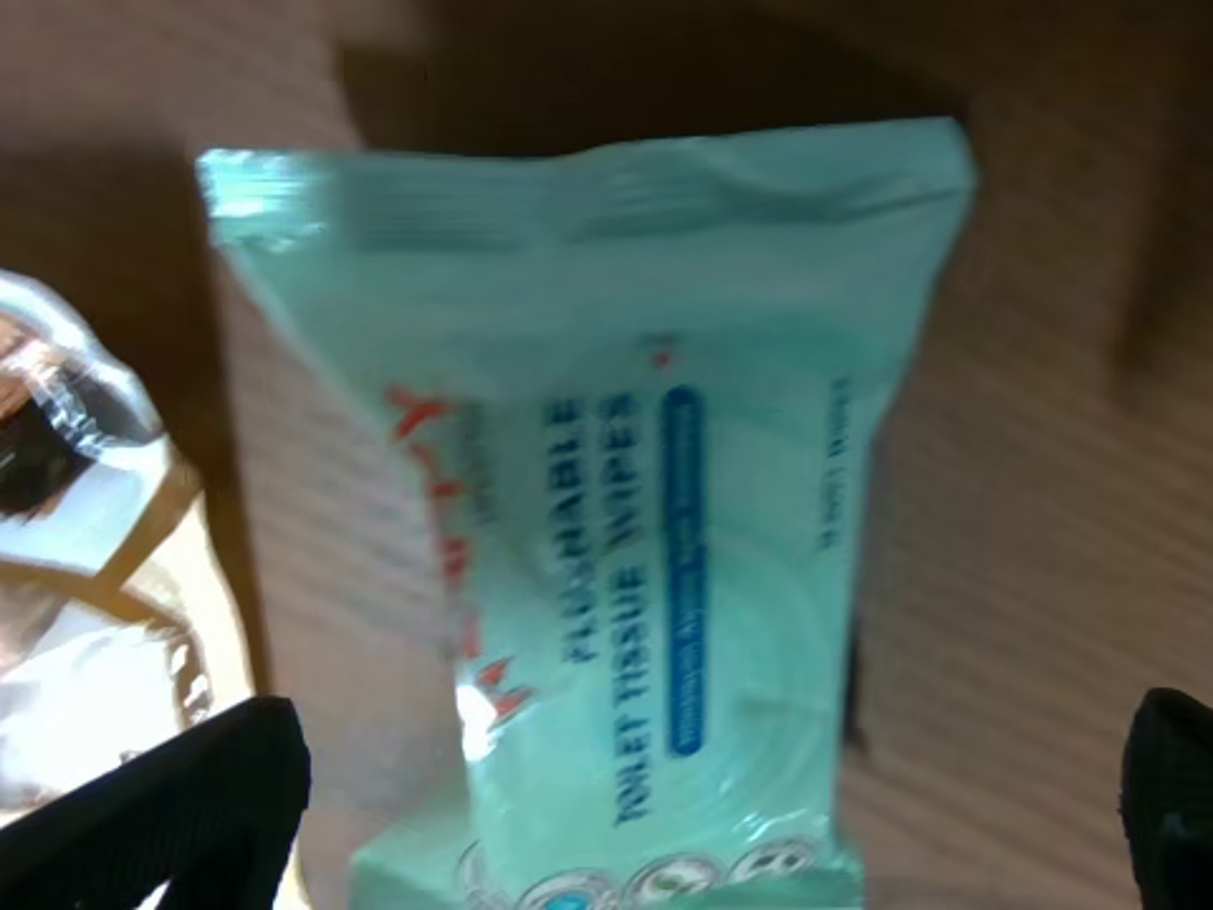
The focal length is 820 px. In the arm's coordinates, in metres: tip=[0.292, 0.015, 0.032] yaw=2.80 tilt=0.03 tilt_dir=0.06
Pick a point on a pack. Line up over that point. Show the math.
Pack: pixel (615, 506)
Going straight down, the gripper lands at: (669, 702)
Offset right in the image ≈ -0.005 m
Offset up in the image ≈ 0.027 m
Image right, in the arm's axes = (cos(yaw), sin(yaw)) = (cos(2.80), sin(2.80)) = (-0.942, 0.335)
Image up, in the arm's axes = (-sin(yaw), cos(yaw)) = (-0.335, -0.942)
Move = offset right × image right + offset up × image up = -0.005 × (-0.942, 0.335) + 0.027 × (-0.335, -0.942) = (-0.004, -0.027) m
New position = tip + move = (0.292, 0.015) + (-0.004, -0.027) = (0.288, -0.012) m
Distance to move = √((-0.004)² + (-0.027)²) = 0.027 m
Lined up before moving (within 0.02 m)? 0.027 ≥ 0.02, so no
